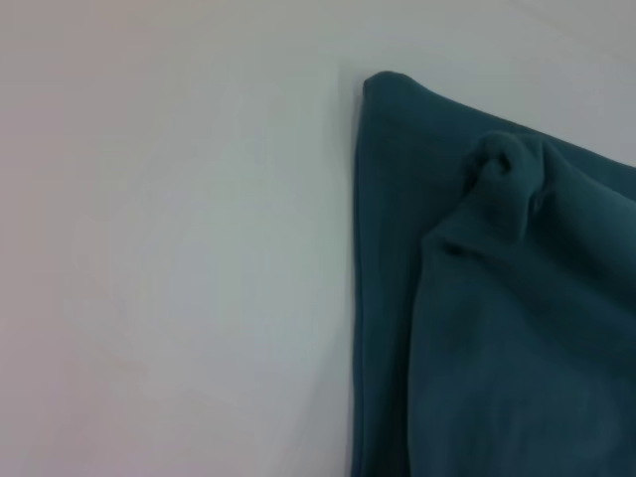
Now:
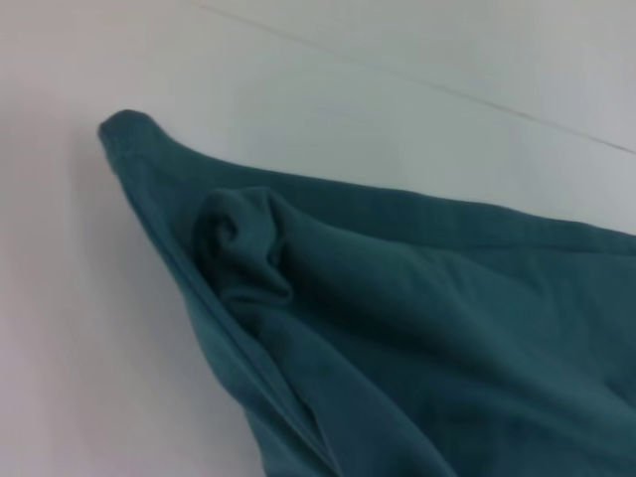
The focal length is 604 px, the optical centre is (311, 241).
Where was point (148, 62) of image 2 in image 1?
[422, 16]
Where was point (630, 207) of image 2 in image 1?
out of view
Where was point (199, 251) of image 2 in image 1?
[456, 189]
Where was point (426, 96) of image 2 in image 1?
out of view
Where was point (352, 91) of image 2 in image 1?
[595, 73]
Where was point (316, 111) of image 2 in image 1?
[562, 85]
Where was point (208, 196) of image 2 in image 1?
[467, 141]
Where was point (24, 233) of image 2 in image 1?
[321, 143]
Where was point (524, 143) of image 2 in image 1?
out of view
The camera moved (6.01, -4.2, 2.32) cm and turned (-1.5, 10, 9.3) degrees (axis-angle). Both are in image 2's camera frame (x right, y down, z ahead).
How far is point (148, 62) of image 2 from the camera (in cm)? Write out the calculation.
Same point in image 1: (422, 16)
Lens distortion: small
Corrected for the turn = (422, 16) rotated by (1.5, -10, -9.3) degrees = (278, -6)
Shift in x = 278 - 148 = 130 px
Pixels from centre = 278 - 311 = -33 px
Depth = (focal length * move right - pixels from centre * move ahead) / shift = (604 * 6.01 - (-33) * 2.32) / 130 = (3630.04 - (-76.56)) / 130 = 3706.6 / 130 = 28.5 cm
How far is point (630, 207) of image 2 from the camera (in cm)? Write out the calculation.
Same point in image 1: out of view, so can't triangulate
Depth by eye: about 45.2 cm
